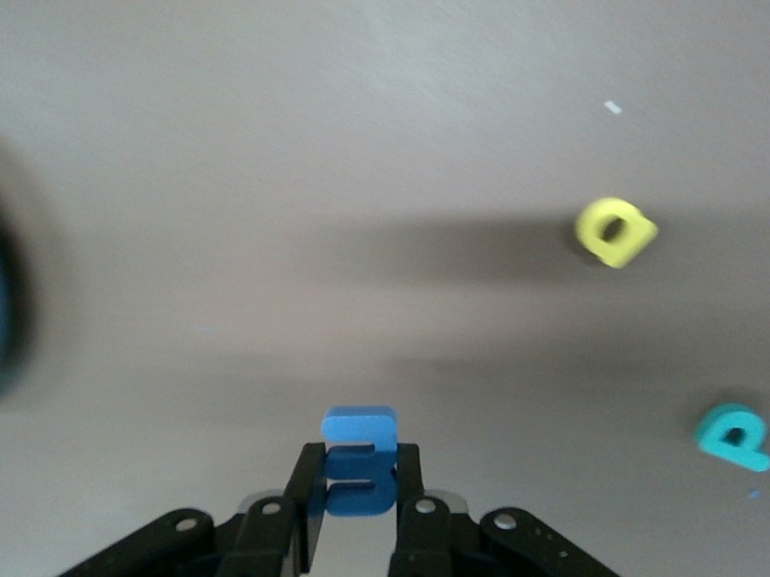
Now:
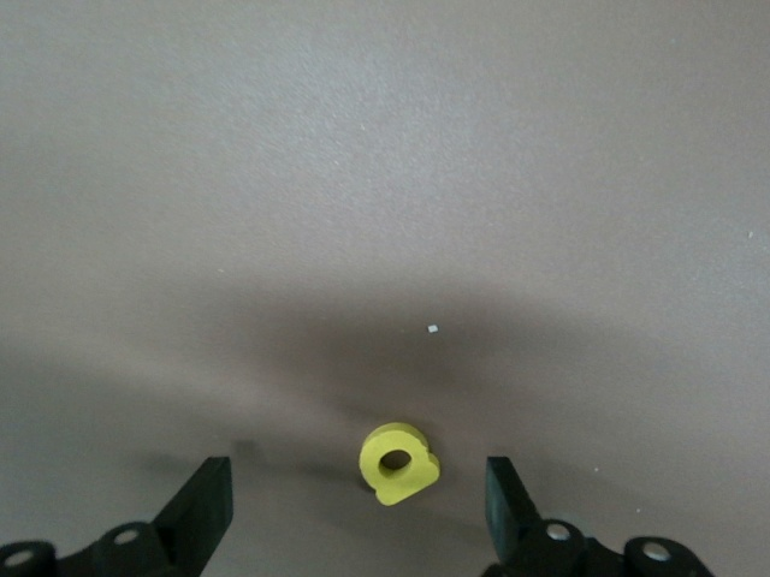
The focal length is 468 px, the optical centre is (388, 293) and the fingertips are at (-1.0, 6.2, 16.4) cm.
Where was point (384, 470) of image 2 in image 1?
[604, 237]
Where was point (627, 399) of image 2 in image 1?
out of view
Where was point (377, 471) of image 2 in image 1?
[597, 239]
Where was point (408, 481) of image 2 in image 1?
[631, 243]
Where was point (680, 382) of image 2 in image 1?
out of view
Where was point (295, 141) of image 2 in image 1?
out of view
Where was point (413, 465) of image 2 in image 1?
[631, 227]
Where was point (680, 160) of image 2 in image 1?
out of view
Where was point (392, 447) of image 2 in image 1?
[605, 215]
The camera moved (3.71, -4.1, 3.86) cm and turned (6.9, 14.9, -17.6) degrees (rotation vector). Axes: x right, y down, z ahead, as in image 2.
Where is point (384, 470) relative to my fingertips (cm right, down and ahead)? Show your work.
Same point in image 1: (604, 237)
Lens distortion: small
Without the rotation = (604, 237) rotated by (-6.9, -14.9, 17.6) degrees = (469, 340)
Parallax in y = 340 - 470 = -130 px
Pixels from centre = 340 - 293 = 47 px
Depth = (focal length × move down - pixels from centre × move ahead) / parallax = (468 × (-4.1) - 47 × 3.86) / (-130) = (-1918.8 - 181.42) / (-130) = -2100.22 / (-130) = 16.2 cm
Right of the camera = (x - centre x) × depth / focal length = (384 - 388) × 16.2 / 468 = -0.1 cm
Down from the camera = (y - centre y) × depth / focal length = (470 - 293) × 16.2 / 468 = 6.1 cm
From the fingertips = (right, down, depth) - fingertips = (-0.1, 6.1, 16.2) - (-1.0, 6.2, 16.4) = (0.9, -0.1, -0.2) cm
Between the fingers? yes
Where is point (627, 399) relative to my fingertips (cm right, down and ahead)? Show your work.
Same point in image 1: out of view, so can't triangulate
Depth ≈ 16.6 cm
Right of the camera = (x - centre x) × depth / focal length = (627 - 388) × 16.6 / 468 = 8.5 cm
Down from the camera = (y - centre y) × depth / focal length = (399 - 293) × 16.6 / 468 = 3.8 cm
From the fingertips = (right, down, depth) - fingertips = (8.5, 3.8, 16.6) - (-1.0, 6.2, 16.4) = (9.5, -2.4, 0.2) cm
Between the fingers? no
